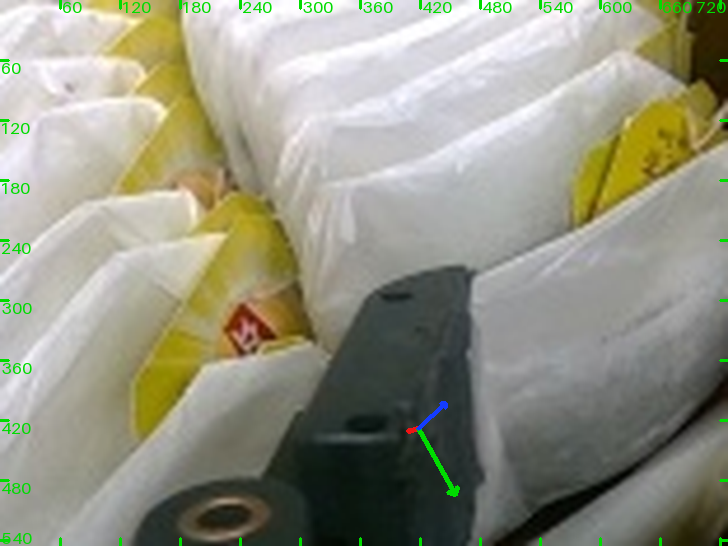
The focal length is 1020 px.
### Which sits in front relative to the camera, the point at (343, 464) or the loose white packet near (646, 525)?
point at (343, 464)

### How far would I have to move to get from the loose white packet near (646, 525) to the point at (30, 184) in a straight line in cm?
7.4

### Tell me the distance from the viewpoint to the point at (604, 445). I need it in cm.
11.2

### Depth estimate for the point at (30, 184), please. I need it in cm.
11.6

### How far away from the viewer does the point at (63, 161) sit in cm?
11.8

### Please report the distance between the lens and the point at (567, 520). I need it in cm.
11.2

